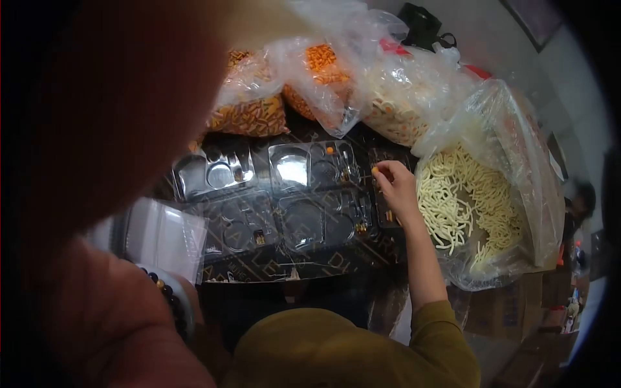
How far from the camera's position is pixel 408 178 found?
330 millimetres

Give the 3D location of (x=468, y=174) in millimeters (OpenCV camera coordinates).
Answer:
(481, -69, 479)

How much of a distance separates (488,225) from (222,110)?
789mm

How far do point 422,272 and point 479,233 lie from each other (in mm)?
363

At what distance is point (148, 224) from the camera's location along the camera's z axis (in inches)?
13.33

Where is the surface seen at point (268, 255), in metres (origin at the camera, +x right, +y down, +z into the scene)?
(-0.093, 0.119, 0.383)

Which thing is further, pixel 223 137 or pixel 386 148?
pixel 386 148

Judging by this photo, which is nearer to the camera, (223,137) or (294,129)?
(223,137)

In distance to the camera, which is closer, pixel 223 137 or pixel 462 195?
pixel 223 137

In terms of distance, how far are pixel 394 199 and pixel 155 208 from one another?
520 mm

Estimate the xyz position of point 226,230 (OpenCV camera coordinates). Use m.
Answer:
(-0.180, 0.068, 0.374)

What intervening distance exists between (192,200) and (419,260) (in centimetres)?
48.1

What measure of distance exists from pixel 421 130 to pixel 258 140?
0.425m

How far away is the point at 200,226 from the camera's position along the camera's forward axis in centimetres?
37.0

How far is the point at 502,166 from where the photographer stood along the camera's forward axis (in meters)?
0.292

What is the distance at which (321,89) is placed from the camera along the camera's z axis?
0.353 meters

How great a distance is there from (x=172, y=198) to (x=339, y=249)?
393 mm

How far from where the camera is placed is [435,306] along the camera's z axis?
27.8cm

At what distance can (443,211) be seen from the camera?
449mm

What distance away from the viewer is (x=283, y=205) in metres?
0.413

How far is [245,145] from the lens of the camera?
0.418 metres
